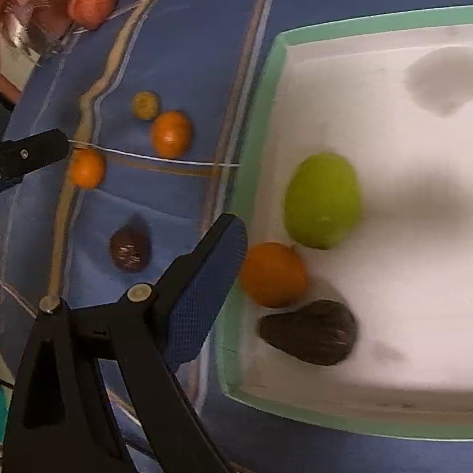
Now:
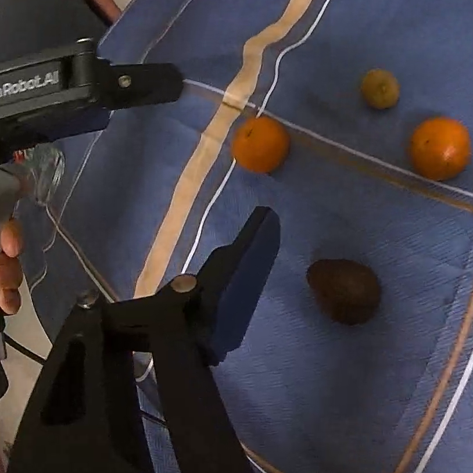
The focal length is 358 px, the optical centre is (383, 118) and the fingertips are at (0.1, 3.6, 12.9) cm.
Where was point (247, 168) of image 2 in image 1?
[81, 188]
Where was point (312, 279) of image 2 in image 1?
[111, 251]
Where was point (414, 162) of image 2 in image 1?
[156, 149]
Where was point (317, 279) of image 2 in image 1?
[113, 250]
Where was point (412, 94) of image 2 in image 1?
[168, 101]
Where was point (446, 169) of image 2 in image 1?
[173, 149]
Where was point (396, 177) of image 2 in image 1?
[156, 165]
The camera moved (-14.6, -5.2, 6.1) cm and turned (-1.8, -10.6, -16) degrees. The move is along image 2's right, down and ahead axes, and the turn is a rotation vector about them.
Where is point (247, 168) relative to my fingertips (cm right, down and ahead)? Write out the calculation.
Same point in image 1: (81, 188)
Lens distortion: too large to triangulate
Depth ≈ 22.8 cm
Right of the camera ≈ -9.2 cm
Down from the camera ≈ 3.4 cm
Offset = (right, down, depth) − fingertips = (-9.2, 3.4, 22.8) − (0.1, 3.6, 12.9) = (-9.3, -0.2, 9.9) cm
Is that point where the fingertips would close? no
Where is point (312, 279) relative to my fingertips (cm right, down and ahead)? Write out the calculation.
Same point in image 1: (111, 251)
Lens distortion: too large to triangulate
Depth ≈ 17.5 cm
Right of the camera ≈ -3.8 cm
Down from the camera ≈ 8.6 cm
Offset = (right, down, depth) − fingertips = (-3.8, 8.6, 17.5) − (0.1, 3.6, 12.9) = (-3.9, 5.0, 4.6) cm
Is that point where the fingertips would close? no
